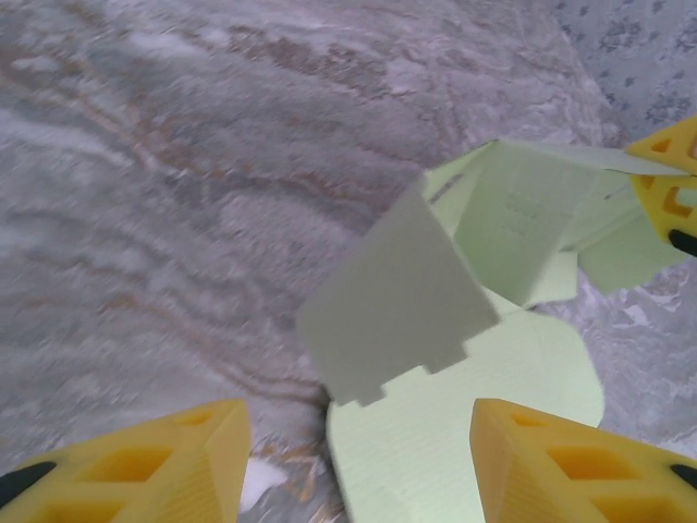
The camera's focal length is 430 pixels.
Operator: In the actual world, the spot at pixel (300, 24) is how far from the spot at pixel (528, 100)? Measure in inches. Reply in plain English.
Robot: Straight-line distance, the spot at pixel (300, 24) to the spot at pixel (528, 100): 10 in.
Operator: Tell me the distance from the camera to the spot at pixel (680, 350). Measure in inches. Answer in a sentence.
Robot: The spot at pixel (680, 350) is at a depth of 16 in.
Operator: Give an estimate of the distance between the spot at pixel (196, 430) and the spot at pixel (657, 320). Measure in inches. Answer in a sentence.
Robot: Measured point to point, the spot at pixel (196, 430) and the spot at pixel (657, 320) are 18 in apart.
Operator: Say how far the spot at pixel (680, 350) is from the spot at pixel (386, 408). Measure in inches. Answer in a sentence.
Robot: Measured point to point, the spot at pixel (680, 350) and the spot at pixel (386, 408) are 14 in apart.
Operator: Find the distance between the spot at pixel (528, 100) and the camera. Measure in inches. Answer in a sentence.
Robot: The scene depth at the spot at pixel (528, 100) is 17 in.
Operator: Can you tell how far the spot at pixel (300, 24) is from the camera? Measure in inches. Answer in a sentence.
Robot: Seen from the camera, the spot at pixel (300, 24) lies at a depth of 11 in.
